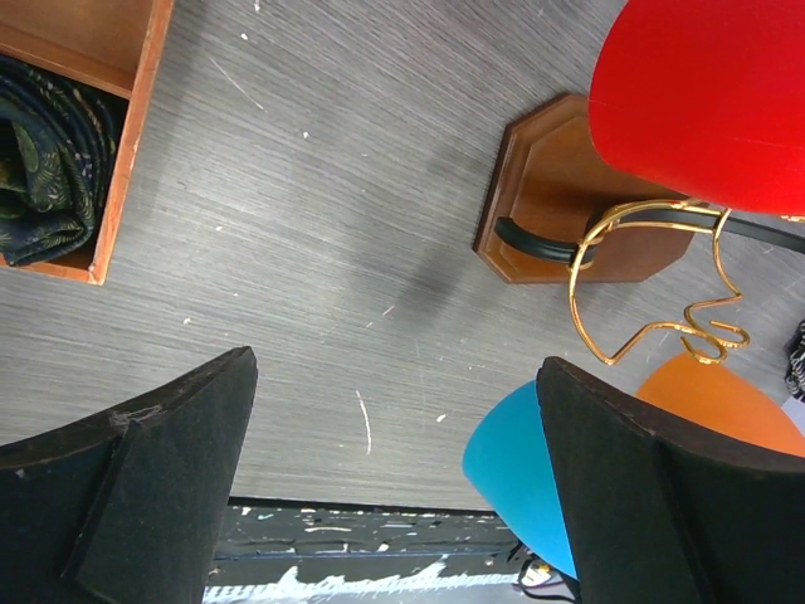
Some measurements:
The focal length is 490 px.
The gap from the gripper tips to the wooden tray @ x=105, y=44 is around 19.8 cm.
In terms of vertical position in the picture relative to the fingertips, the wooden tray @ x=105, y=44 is further up.
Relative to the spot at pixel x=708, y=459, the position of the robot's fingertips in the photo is higher.
